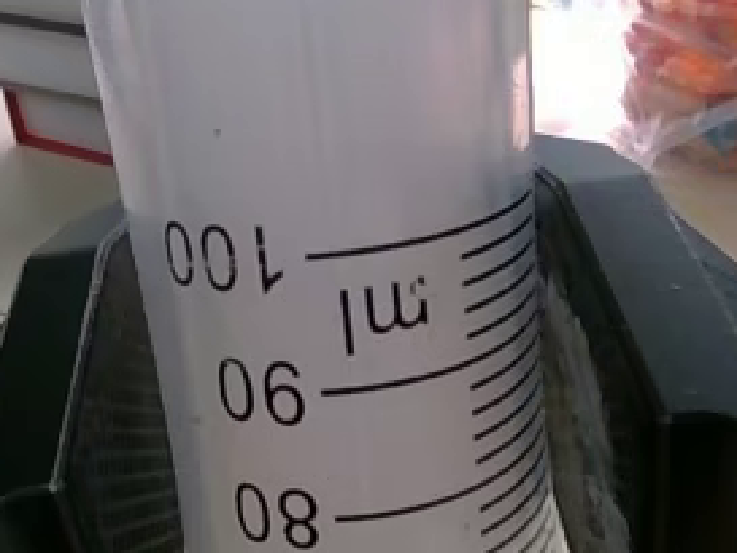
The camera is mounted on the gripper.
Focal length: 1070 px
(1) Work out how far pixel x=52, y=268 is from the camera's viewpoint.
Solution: 82 mm
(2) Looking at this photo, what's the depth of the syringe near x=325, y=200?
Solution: 74 mm
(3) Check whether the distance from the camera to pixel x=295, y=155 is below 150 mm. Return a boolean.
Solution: true
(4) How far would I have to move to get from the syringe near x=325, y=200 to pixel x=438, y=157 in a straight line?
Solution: 9 mm
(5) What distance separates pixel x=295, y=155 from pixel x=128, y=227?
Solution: 18 mm
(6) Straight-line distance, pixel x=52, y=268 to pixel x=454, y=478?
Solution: 35 mm
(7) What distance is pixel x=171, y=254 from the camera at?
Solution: 78 mm
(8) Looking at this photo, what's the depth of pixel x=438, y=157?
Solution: 75 mm
